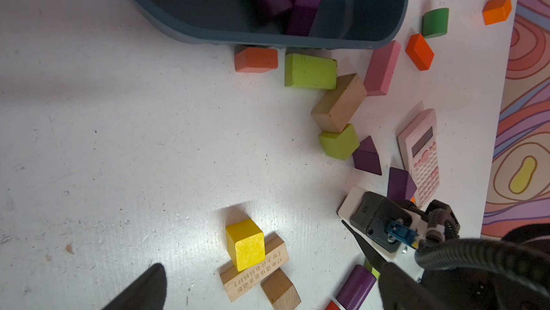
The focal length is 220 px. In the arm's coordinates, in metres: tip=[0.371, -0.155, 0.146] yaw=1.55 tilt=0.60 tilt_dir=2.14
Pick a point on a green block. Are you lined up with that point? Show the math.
Green block: pixel (309, 72)
Going straight down, the gripper lands at: (203, 191)
Offset right in the picture ≈ 0.106 m
Offset up in the picture ≈ 0.105 m
Picture right, in the arm's axes = (cos(yaw), sin(yaw)) = (cos(1.55), sin(1.55)) = (0.021, 1.000)
Picture up, in the arm's axes = (-sin(yaw), cos(yaw)) = (-1.000, 0.021)
Move = offset right * picture right + offset up * picture up = 0.106 * (0.021, 1.000) + 0.105 * (-1.000, 0.021) = (-0.103, 0.108) m
Target = tip + move = (0.371, -0.155) + (-0.103, 0.108) = (0.268, -0.047) m
Distance to move = sqrt((-0.103)^2 + 0.108^2) = 0.149 m
Lined up (within 0.02 m)? 0.149 >= 0.02, so no
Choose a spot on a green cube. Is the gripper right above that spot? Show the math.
Green cube: pixel (436, 18)
Going straight down, the gripper lands at: (203, 191)
Offset right in the picture ≈ 0.325 m
Offset up in the picture ≈ 0.192 m
Picture right, in the arm's axes = (cos(yaw), sin(yaw)) = (cos(1.55), sin(1.55)) = (0.021, 1.000)
Picture up, in the arm's axes = (-sin(yaw), cos(yaw)) = (-1.000, 0.021)
Move = offset right * picture right + offset up * picture up = 0.325 * (0.021, 1.000) + 0.192 * (-1.000, 0.021) = (-0.185, 0.329) m
Target = tip + move = (0.371, -0.155) + (-0.185, 0.329) = (0.186, 0.174) m
Distance to move = sqrt((-0.185)^2 + 0.329^2) = 0.377 m
Lined up (within 0.02 m)? 0.377 >= 0.02, so no
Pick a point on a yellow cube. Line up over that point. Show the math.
Yellow cube: pixel (246, 238)
Going straight down, the gripper lands at: (203, 191)
Offset right in the picture ≈ 0.030 m
Offset up in the picture ≈ -0.039 m
Picture right, in the arm's axes = (cos(yaw), sin(yaw)) = (cos(1.55), sin(1.55)) = (0.021, 1.000)
Picture up, in the arm's axes = (-sin(yaw), cos(yaw)) = (-1.000, 0.021)
Move = offset right * picture right + offset up * picture up = 0.030 * (0.021, 1.000) + (-0.039) * (-1.000, 0.021) = (0.040, 0.029) m
Target = tip + move = (0.371, -0.155) + (0.040, 0.029) = (0.411, -0.126) m
Distance to move = sqrt(0.040^2 + 0.029^2) = 0.049 m
Lined up before moving (within 0.02 m)? 0.049 >= 0.02, so no
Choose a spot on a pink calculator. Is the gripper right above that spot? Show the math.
Pink calculator: pixel (416, 139)
Going straight down, the gripper lands at: (203, 191)
Offset right in the picture ≈ 0.315 m
Offset up in the picture ≈ 0.031 m
Picture right, in the arm's axes = (cos(yaw), sin(yaw)) = (cos(1.55), sin(1.55)) = (0.021, 1.000)
Picture up, in the arm's axes = (-sin(yaw), cos(yaw)) = (-1.000, 0.021)
Move = offset right * picture right + offset up * picture up = 0.315 * (0.021, 1.000) + 0.031 * (-1.000, 0.021) = (-0.024, 0.316) m
Target = tip + move = (0.371, -0.155) + (-0.024, 0.316) = (0.347, 0.161) m
Distance to move = sqrt((-0.024)^2 + 0.316^2) = 0.317 m
Lined up (within 0.02 m)? 0.317 >= 0.02, so no
